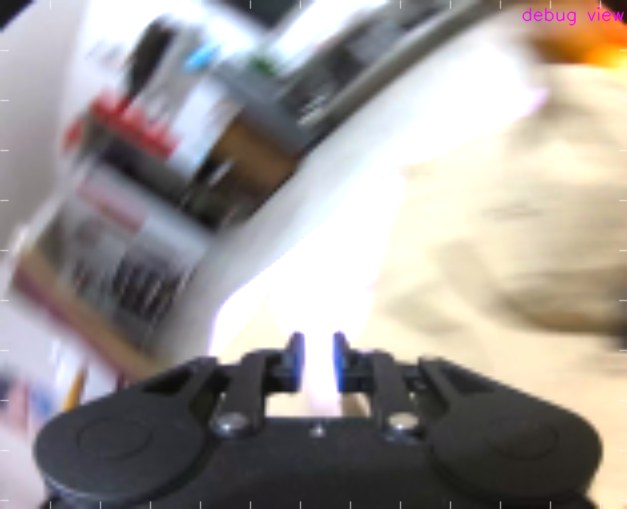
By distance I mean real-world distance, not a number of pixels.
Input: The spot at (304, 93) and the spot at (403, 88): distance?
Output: 0.75 m
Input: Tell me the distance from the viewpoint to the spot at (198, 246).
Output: 3.46 m
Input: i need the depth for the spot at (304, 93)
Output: 1.86 m
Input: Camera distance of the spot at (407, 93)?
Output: 1.42 m
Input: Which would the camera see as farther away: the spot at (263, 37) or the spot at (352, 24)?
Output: the spot at (263, 37)
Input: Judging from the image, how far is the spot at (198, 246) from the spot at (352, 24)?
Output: 3.01 m
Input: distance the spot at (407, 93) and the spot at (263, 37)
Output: 1.14 m
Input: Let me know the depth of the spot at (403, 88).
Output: 1.50 m
